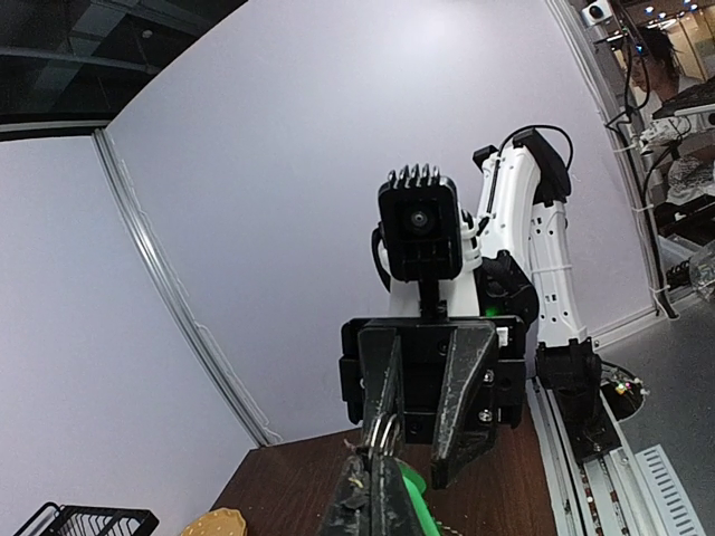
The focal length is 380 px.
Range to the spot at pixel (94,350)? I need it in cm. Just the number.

61.4

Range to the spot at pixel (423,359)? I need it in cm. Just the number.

18.7

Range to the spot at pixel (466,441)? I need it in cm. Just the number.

16.4

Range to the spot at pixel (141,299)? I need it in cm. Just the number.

78.2

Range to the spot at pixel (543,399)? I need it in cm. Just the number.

58.8

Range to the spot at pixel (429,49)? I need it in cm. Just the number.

57.9

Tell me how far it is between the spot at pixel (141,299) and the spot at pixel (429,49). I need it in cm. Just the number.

81.9

